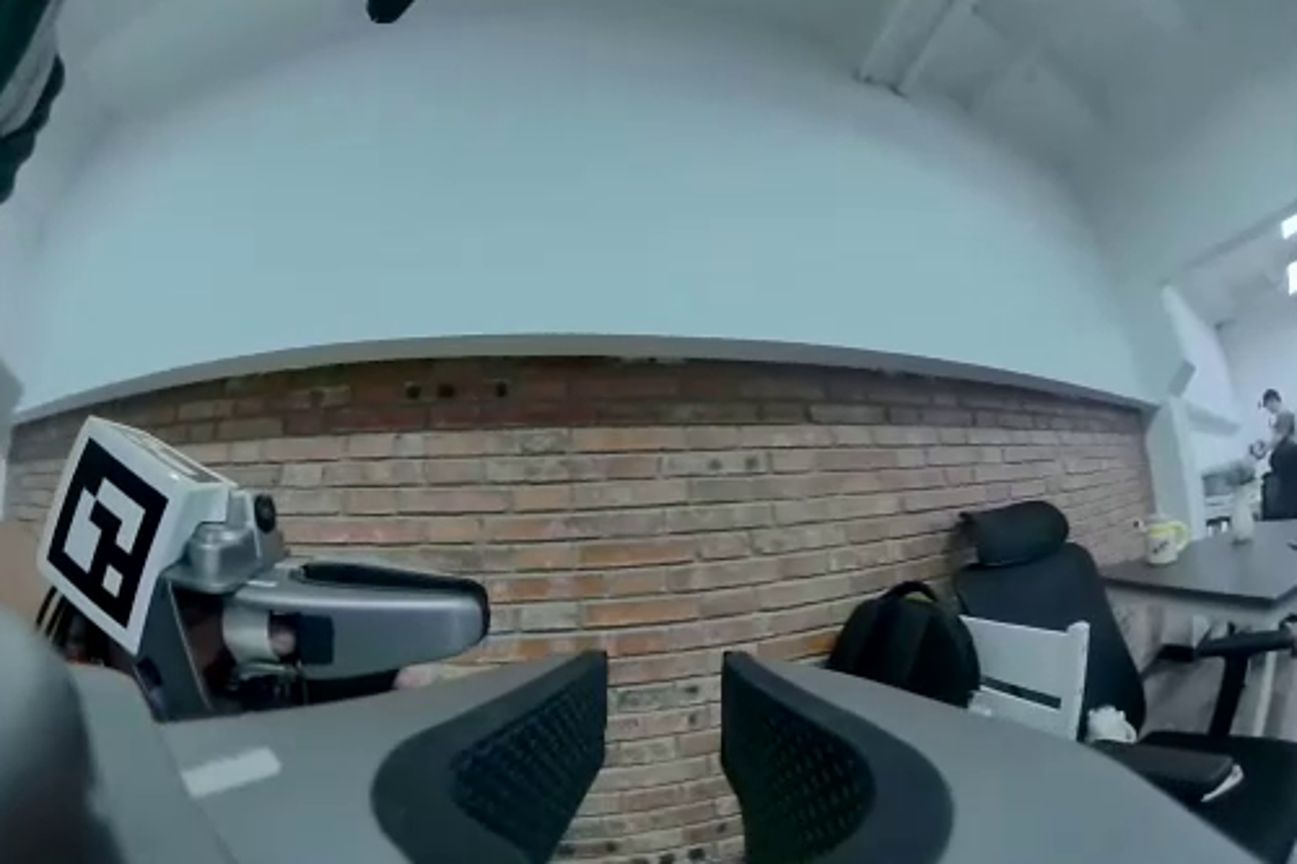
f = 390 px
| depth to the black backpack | 57.4 cm |
